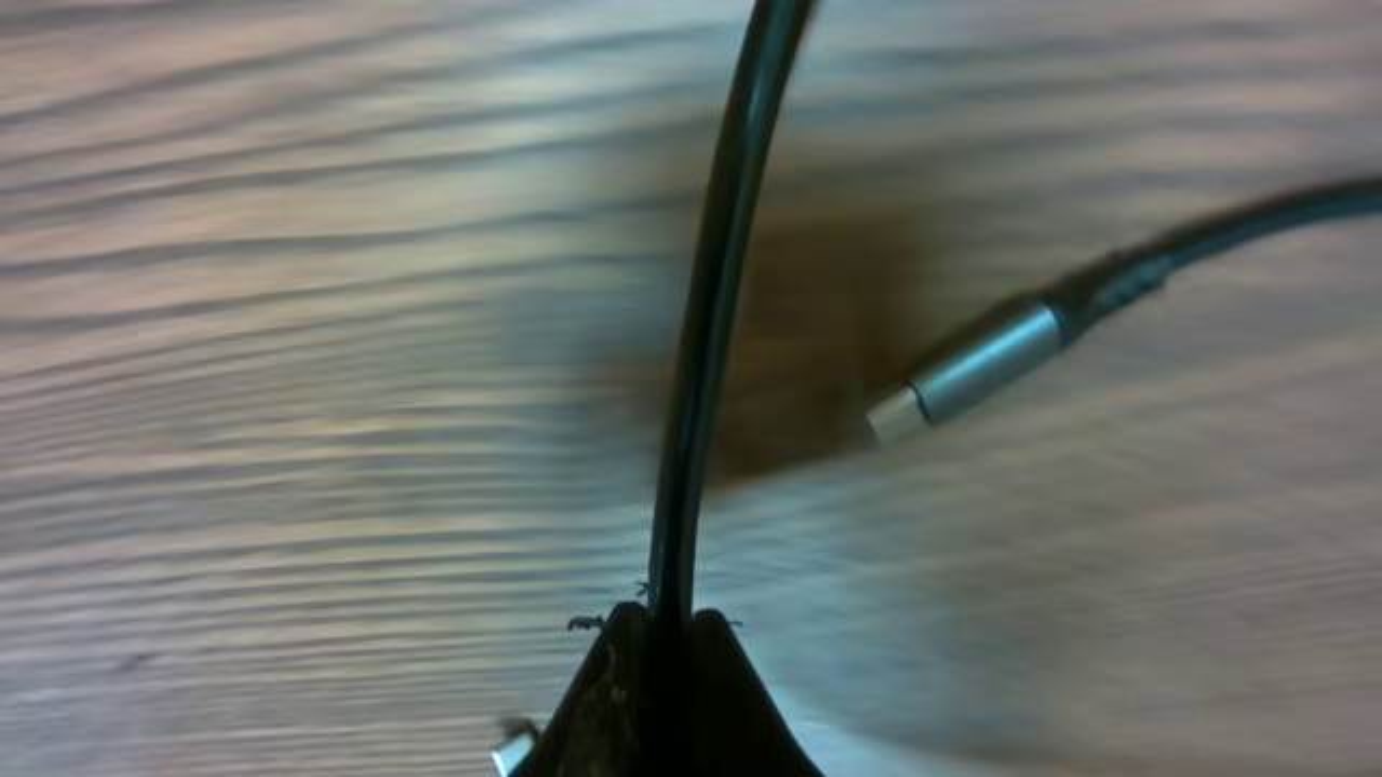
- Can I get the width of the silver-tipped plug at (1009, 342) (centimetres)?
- To grasp the silver-tipped plug at (1009, 342), the gripper must open about 1.0 cm.
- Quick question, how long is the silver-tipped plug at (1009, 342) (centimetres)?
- Lengthwise, the silver-tipped plug at (1009, 342) comes in at around 3.0 cm.
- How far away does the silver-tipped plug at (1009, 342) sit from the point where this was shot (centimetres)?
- Measured from the camera, the silver-tipped plug at (1009, 342) is 10.0 cm away.
